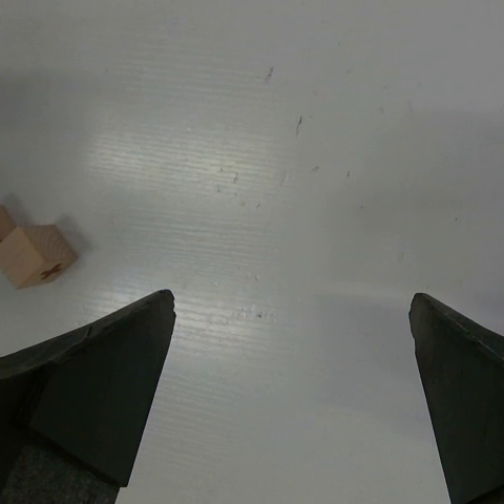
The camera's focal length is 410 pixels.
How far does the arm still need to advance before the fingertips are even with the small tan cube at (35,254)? Approx. 78 millimetres.
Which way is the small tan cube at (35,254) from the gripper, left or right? Left.
